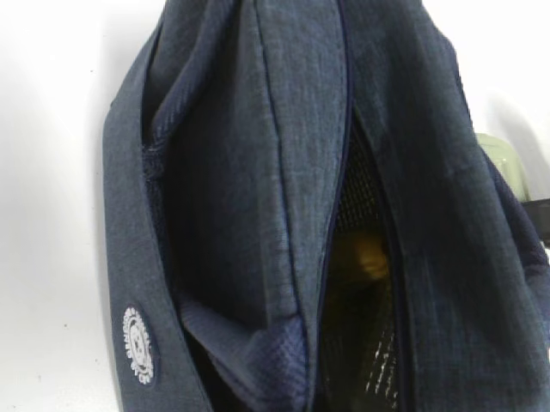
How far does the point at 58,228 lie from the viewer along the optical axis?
229 mm

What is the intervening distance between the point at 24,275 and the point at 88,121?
91 millimetres

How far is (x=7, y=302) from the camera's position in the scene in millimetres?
213

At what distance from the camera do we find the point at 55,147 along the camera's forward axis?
0.24 metres

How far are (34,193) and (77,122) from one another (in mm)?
47

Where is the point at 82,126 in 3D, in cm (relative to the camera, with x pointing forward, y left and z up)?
(24.4, 11.0, 3.8)

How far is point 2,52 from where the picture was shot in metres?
0.23

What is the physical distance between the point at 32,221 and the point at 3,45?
0.10m

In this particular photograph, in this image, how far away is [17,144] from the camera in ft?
0.76

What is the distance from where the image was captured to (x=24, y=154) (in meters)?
0.23

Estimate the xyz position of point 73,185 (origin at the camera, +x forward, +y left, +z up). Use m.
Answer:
(0.236, 0.112, 0.003)

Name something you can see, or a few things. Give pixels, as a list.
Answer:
- lunch bag (283, 215)

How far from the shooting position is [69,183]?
23.5 cm

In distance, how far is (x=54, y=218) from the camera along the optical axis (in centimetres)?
22.9
